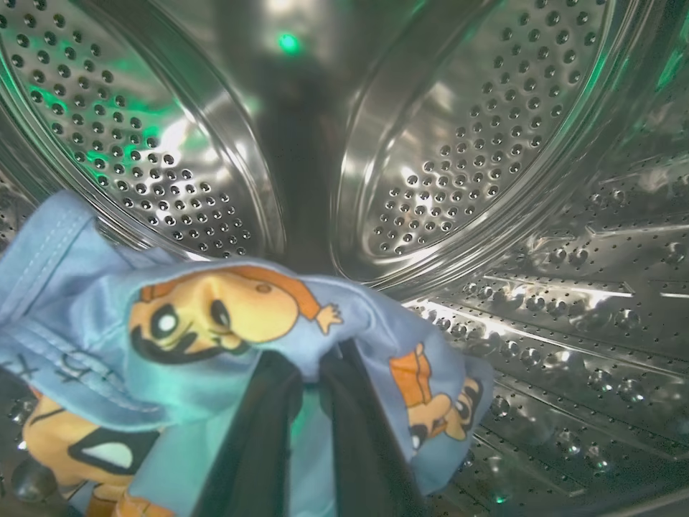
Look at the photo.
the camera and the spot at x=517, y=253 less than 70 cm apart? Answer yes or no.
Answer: yes
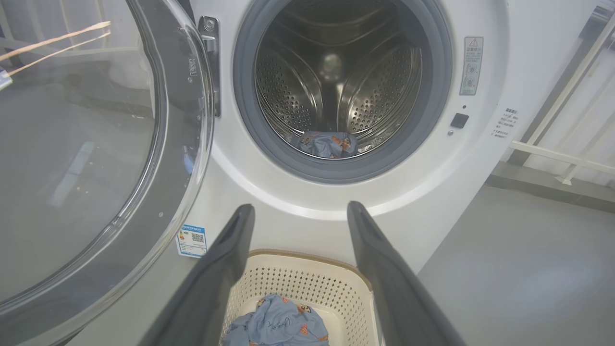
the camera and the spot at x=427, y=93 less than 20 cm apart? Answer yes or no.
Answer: no
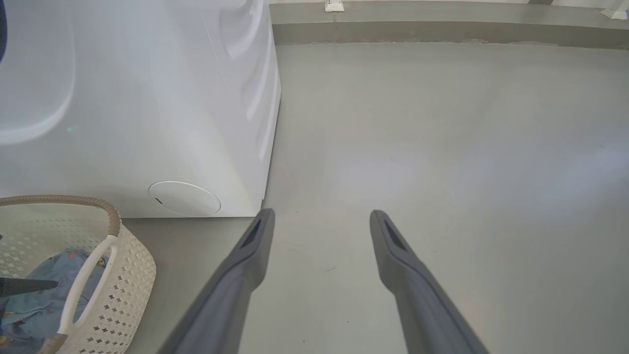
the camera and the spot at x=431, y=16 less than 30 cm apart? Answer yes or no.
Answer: no
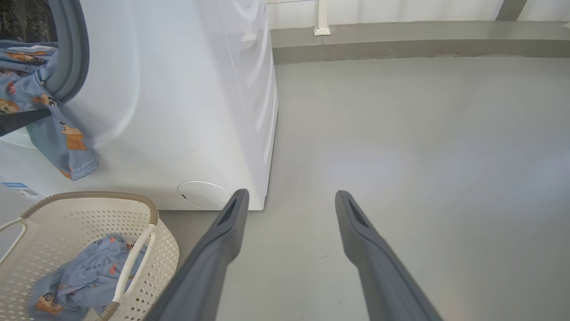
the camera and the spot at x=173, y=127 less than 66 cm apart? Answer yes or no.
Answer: yes
